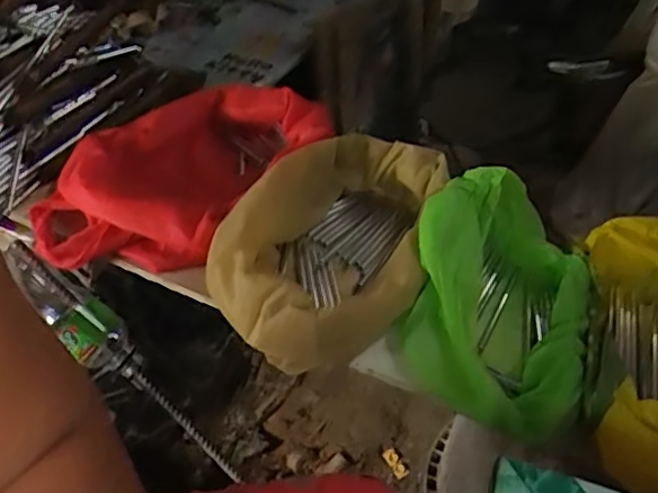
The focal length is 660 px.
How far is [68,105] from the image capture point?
0.70 meters

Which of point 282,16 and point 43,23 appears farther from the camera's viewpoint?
point 282,16

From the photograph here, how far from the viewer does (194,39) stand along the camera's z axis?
932mm

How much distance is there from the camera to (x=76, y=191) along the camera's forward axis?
0.61 meters

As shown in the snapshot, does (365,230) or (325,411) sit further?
(325,411)

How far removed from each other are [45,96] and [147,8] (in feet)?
0.91

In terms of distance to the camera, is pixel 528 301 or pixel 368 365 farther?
pixel 528 301

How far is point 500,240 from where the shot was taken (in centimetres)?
67.7

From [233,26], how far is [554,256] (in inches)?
24.95

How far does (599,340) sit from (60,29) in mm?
644

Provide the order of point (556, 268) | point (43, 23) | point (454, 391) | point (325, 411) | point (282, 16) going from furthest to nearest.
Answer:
point (282, 16) > point (325, 411) > point (43, 23) > point (556, 268) > point (454, 391)

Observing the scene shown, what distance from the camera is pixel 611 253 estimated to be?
0.66 m

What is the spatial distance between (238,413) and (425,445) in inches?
10.78

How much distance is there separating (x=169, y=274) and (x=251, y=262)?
0.301 feet

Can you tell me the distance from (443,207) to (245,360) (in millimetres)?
552

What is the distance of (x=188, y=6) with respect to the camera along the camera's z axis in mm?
947

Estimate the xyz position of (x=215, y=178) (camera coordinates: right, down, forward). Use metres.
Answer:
(-0.117, -0.071, 0.683)

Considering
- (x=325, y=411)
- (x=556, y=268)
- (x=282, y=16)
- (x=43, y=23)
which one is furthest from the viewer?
(x=282, y=16)

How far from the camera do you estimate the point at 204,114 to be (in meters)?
0.73

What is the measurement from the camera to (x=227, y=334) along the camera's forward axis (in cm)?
105.5

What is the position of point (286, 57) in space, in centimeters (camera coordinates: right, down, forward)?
(-6.0, -27.0, 94.1)

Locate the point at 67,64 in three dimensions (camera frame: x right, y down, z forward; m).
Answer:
(-0.283, -0.196, 0.710)

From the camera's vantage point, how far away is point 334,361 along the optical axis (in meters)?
0.55
